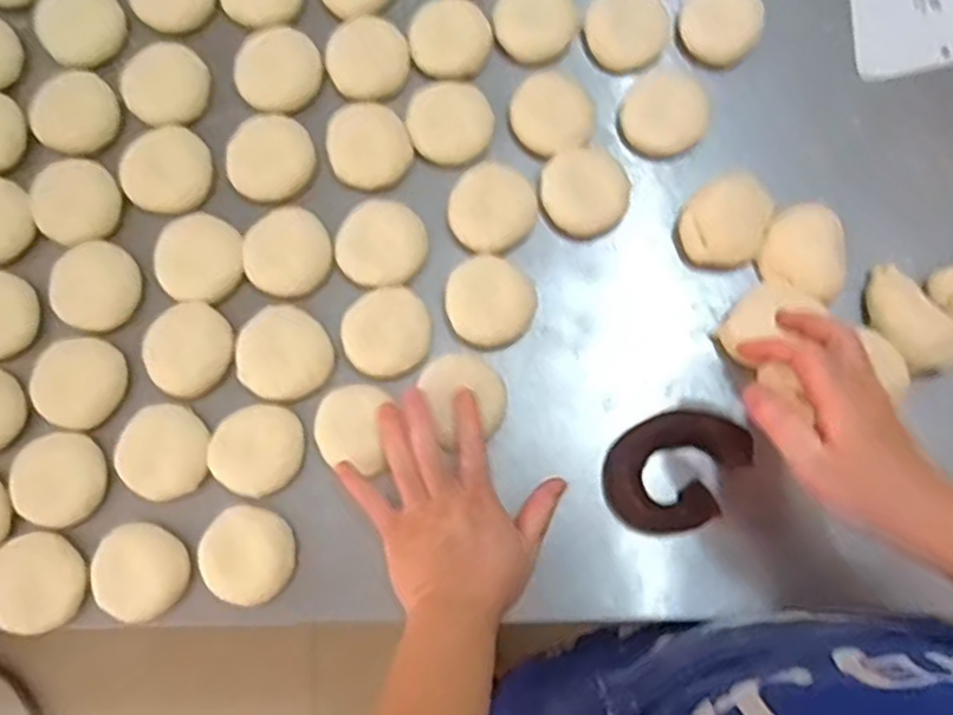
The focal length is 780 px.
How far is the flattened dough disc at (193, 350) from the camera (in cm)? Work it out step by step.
Edges: (187, 302), (187, 399)
Actual size ≈ 7.4 cm
Size in the image = 399 - 302 = 97 px
Depth = focal length × actual size / size in the image = 780 × 7.4 / 97 = 59.5 cm
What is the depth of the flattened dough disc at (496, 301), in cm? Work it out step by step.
Edges: (490, 254), (490, 348)
Actual size ≈ 7.2 cm
Size in the image = 348 - 254 = 94 px
Depth = focal length × actual size / size in the image = 780 × 7.2 / 94 = 59.7 cm
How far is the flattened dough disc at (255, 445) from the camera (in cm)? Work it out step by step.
Edges: (207, 450), (305, 450)
Actual size ≈ 7.2 cm
Size in the image = 305 - 207 = 98 px
Depth = focal length × actual size / size in the image = 780 × 7.2 / 98 = 57.3 cm
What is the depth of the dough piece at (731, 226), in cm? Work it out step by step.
Edges: (678, 217), (773, 216)
Actual size ≈ 7.4 cm
Size in the image = √((773 - 678)² + (217 - 216)²) = 95 px
Depth = focal length × actual size / size in the image = 780 × 7.4 / 95 = 60.8 cm
